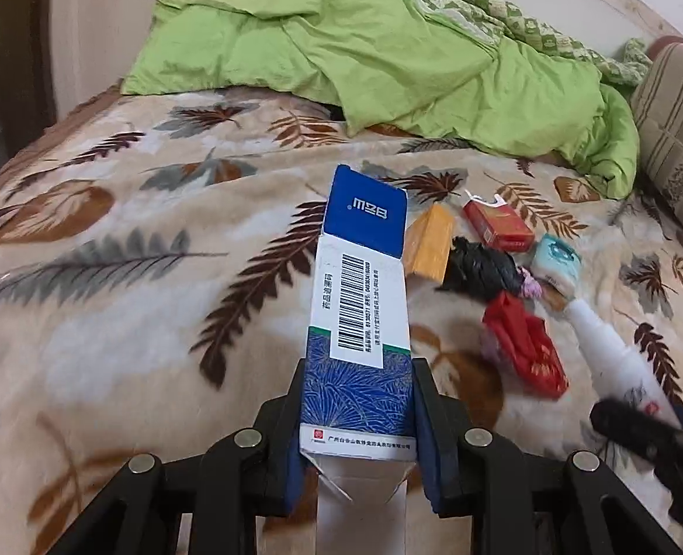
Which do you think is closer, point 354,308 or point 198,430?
point 354,308

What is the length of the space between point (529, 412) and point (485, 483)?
0.18 metres

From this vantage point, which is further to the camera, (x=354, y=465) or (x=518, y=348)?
(x=518, y=348)

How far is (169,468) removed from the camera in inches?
2.77

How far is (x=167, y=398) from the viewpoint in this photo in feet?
0.59

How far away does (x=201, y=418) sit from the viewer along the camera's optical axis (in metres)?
0.18

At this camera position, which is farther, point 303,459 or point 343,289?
point 343,289

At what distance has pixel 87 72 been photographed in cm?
74.1

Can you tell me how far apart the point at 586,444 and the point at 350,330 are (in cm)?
20.7

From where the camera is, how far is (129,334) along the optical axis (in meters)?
0.20

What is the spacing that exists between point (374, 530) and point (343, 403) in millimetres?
48

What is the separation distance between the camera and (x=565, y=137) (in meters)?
0.59

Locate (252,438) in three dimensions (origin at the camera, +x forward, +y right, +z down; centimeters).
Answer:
(7.9, -2.2, 3.9)

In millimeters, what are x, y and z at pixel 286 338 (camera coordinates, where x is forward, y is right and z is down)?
(230, -36, 40)

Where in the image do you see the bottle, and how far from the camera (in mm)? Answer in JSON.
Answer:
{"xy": [611, 355], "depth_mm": 131}

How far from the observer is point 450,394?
0.21 meters

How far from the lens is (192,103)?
0.52 meters

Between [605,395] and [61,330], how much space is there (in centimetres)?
32.5
